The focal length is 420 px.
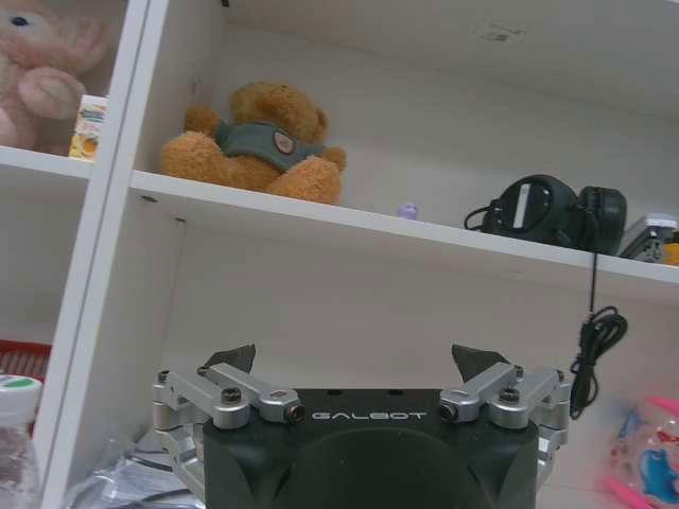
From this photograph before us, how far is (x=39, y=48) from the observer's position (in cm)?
54.3

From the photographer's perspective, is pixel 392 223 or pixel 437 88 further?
pixel 437 88

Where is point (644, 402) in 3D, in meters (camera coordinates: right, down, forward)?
(0.519, 0.244, 0.687)

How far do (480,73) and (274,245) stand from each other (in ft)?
1.496

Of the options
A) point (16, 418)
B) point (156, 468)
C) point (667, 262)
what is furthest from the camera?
point (667, 262)

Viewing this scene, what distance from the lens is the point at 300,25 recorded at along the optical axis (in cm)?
65.7

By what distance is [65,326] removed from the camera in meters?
0.395

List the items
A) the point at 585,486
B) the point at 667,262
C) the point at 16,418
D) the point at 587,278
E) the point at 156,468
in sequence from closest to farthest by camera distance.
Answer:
the point at 16,418
the point at 156,468
the point at 587,278
the point at 667,262
the point at 585,486

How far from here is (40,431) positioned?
1.258 feet

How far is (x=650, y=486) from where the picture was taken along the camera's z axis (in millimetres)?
599

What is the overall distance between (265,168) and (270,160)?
0.012 m

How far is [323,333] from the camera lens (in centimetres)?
65.5

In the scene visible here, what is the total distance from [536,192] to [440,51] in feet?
1.009

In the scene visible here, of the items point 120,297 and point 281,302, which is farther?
point 281,302

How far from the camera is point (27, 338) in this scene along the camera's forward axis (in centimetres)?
60.6

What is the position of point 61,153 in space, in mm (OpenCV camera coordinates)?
(-398, -151, 599)

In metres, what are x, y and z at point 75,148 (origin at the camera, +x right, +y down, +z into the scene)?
(-0.276, -0.115, 0.440)

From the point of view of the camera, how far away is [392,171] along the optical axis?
690 mm

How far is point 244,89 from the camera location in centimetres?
60.9

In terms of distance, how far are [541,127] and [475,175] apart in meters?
0.154

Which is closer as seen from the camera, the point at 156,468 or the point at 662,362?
the point at 156,468

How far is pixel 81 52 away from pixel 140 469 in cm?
54.8

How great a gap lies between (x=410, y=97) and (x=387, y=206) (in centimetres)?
19.4
